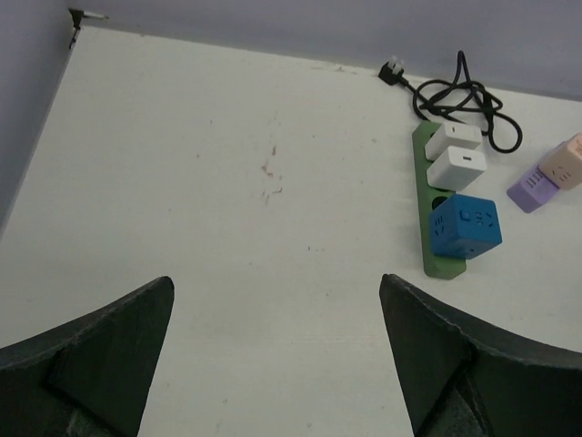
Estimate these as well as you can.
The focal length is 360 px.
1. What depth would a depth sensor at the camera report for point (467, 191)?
0.549 m
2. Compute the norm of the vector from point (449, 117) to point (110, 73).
0.546 m
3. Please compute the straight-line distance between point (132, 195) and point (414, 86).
0.502 m
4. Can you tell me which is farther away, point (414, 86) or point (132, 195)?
point (414, 86)
